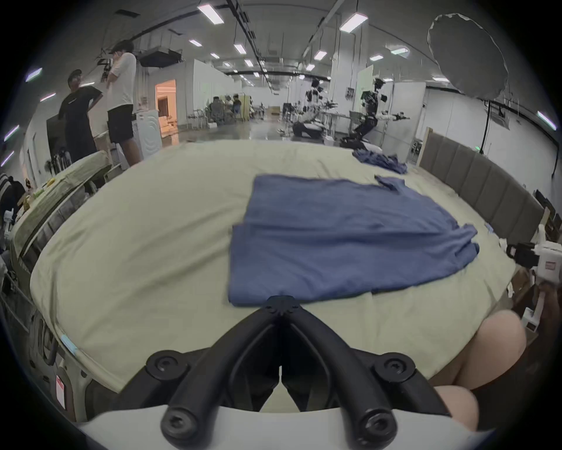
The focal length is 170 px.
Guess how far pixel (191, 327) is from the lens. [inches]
Approximately 5.7 inches.
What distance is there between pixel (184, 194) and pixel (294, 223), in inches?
I get 11.0 inches.
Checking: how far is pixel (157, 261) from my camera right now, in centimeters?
About 20.5 centimeters from the camera.
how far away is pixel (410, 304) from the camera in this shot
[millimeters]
Maybe 173 millimeters.
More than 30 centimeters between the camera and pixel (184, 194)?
yes
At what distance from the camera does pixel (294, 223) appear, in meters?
Maybe 0.288 meters.
